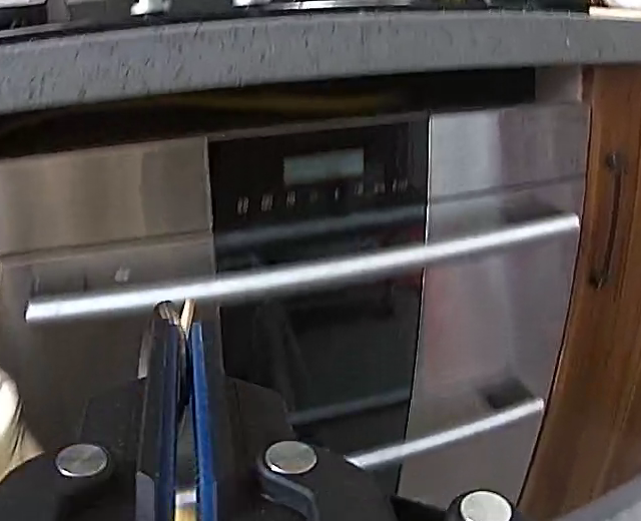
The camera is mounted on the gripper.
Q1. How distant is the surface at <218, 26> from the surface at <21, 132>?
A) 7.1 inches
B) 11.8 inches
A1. A)

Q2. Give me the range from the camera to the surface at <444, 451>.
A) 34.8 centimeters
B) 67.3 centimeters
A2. B)

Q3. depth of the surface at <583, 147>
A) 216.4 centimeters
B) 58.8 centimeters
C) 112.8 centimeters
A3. B)

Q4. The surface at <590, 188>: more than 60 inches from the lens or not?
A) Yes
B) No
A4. B)

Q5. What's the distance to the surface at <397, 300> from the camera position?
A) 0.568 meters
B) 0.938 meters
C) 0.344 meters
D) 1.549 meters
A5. A)

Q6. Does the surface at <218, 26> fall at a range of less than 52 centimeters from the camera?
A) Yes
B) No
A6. A)

